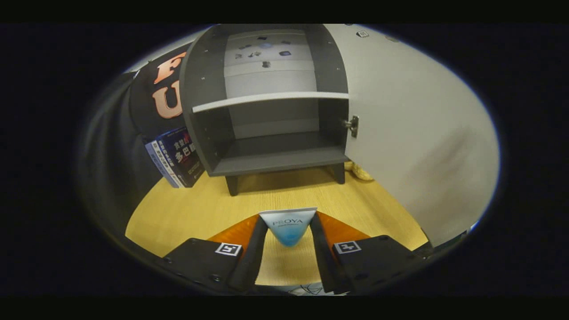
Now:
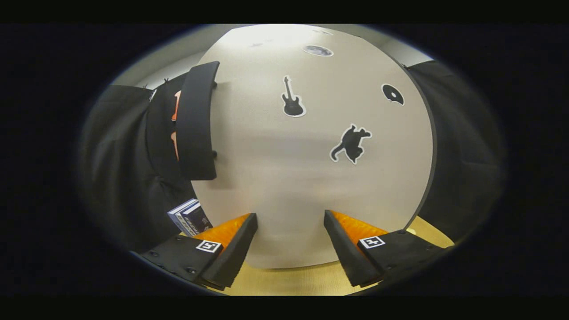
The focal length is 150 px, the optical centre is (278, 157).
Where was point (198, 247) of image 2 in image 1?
on the gripper
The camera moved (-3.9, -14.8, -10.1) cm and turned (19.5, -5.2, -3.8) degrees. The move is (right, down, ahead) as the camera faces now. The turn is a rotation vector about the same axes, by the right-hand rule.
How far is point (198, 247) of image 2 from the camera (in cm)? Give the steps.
Match in image 1: it moves with the camera, so can't triangulate
Estimated depth ≈ 7.1 cm
